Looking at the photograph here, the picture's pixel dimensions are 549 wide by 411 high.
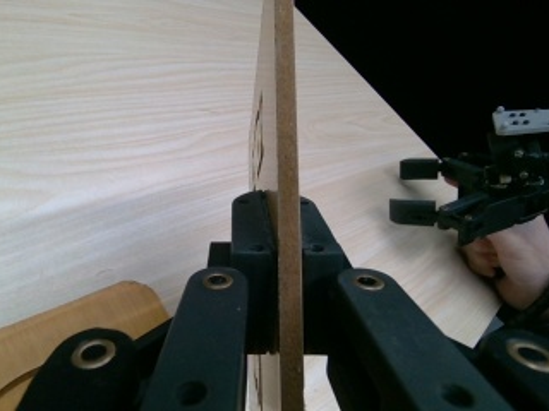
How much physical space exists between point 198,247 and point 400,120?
0.433 m

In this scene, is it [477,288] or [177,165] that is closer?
[177,165]

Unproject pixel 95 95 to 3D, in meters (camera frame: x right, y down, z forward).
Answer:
(-0.141, -0.087, 0.280)

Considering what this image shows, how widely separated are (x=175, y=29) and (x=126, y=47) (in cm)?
8.4

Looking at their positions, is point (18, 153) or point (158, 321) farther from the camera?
point (18, 153)

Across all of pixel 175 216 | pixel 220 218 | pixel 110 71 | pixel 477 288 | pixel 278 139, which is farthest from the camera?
pixel 477 288

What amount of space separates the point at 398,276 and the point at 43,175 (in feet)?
0.966

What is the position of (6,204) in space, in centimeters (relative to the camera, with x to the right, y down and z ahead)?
(-15.1, 0.0, 19.5)

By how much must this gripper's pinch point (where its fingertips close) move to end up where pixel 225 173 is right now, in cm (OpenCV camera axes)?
(-3.9, -3.4, 19.1)

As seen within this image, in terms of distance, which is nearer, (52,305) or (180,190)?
(52,305)

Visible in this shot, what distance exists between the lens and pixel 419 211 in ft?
1.142

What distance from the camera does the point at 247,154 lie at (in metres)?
0.334

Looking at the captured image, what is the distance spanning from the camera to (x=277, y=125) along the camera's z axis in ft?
0.261

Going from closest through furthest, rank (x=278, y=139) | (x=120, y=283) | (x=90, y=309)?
(x=278, y=139) < (x=90, y=309) < (x=120, y=283)

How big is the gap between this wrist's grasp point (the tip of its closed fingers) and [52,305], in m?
0.137

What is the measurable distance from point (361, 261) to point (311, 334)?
10.08 inches

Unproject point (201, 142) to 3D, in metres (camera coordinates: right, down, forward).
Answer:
(-0.063, -0.053, 0.312)

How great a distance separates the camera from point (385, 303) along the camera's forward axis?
6.9cm

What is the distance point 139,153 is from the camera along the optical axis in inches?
10.61

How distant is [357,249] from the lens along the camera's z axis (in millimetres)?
337

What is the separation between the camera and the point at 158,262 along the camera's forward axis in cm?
22.6

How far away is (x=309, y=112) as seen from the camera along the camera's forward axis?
443 mm

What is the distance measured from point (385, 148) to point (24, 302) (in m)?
0.430

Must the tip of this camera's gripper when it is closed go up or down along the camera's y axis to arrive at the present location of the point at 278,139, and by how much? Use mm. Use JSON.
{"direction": "up", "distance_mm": 21}

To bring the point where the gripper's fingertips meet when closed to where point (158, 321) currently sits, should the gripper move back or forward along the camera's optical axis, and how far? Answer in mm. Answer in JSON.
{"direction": "forward", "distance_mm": 79}

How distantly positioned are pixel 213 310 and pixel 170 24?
415 millimetres

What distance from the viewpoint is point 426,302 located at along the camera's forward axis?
0.342 meters
